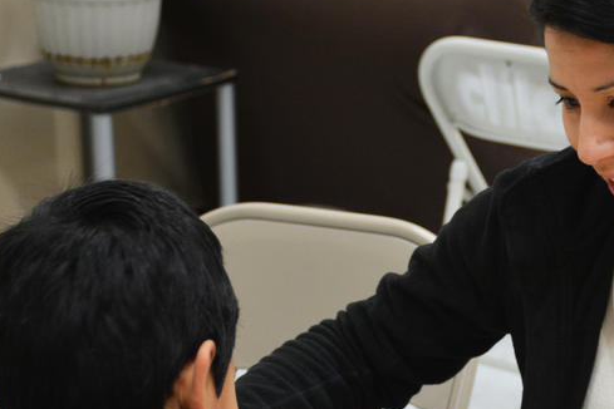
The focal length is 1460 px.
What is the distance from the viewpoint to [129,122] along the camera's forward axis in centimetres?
354

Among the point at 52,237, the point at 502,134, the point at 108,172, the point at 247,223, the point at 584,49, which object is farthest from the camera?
the point at 108,172

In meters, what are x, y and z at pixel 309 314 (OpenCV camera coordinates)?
(0.00, 0.13, 1.77)

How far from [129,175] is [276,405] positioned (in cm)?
224

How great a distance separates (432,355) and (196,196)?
225cm

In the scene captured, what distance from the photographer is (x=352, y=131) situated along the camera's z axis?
10.4ft

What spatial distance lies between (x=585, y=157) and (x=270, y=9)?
6.53ft

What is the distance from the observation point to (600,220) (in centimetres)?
141

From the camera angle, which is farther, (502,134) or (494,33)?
(494,33)

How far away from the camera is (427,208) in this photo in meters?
3.12

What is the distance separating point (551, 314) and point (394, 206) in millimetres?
1762

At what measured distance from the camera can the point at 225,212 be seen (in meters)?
1.83

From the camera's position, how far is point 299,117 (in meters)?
3.25

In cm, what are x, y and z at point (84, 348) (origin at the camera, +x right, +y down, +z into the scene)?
(-13, 9, 88)

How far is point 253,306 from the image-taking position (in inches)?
70.8

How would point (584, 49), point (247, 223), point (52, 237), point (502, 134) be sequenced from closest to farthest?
point (52, 237) → point (584, 49) → point (247, 223) → point (502, 134)

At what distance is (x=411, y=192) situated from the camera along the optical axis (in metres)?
3.13

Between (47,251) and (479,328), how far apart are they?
27.1 inches

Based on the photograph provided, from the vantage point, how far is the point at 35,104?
3.09m

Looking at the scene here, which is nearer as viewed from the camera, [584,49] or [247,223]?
[584,49]

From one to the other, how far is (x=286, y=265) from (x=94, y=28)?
1374 mm

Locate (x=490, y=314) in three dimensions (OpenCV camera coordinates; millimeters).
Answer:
(186, 112, 1483)

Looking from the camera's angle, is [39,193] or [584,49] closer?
[584,49]
